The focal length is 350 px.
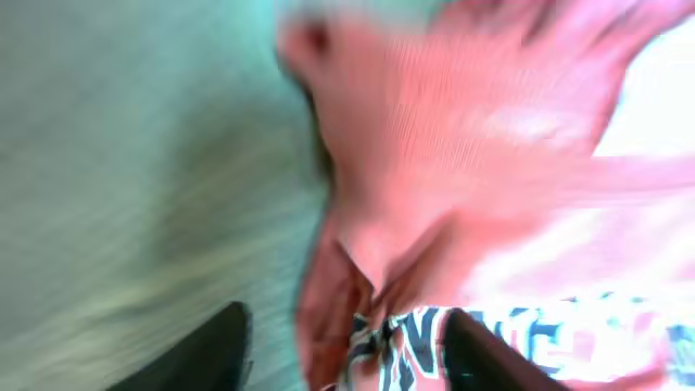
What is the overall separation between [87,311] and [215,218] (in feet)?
0.223

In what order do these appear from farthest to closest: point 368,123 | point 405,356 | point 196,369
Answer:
point 405,356 → point 368,123 → point 196,369

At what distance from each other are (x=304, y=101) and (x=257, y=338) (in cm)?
10.9

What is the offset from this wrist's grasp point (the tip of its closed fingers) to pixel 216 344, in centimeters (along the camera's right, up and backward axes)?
(-2.6, 0.3, 2.3)

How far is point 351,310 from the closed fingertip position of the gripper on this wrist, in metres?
0.068

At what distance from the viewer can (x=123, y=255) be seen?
14.5 centimetres

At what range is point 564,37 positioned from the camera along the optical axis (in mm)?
138

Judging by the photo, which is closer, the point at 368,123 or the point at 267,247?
the point at 368,123

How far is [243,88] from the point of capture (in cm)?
13.8

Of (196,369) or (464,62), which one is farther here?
(464,62)

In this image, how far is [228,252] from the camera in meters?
0.152

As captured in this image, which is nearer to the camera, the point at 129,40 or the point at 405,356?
the point at 129,40

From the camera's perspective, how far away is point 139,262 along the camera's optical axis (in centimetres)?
14.7

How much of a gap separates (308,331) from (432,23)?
145 millimetres

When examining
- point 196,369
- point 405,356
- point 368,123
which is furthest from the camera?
point 405,356

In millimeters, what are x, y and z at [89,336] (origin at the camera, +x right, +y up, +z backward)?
(-112, -61, -151)

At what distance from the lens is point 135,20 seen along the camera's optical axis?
0.416ft

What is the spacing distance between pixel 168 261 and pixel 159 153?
0.149 ft

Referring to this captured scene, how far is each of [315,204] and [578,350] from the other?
15.4 cm

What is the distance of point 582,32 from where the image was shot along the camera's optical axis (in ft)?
0.456

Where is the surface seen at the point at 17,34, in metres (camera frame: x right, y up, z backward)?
(-0.116, 0.057, -0.123)

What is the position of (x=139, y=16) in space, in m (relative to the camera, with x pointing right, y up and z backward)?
(-0.076, 0.065, -0.127)

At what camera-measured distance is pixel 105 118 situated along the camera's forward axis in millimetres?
133

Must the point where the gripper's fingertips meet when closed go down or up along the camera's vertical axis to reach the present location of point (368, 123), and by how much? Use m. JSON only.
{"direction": "up", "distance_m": 0.060}

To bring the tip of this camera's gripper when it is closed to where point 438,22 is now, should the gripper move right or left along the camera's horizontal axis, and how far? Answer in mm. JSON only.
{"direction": "right", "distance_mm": 36}

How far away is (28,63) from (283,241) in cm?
11.3

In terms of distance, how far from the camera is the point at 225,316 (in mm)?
82
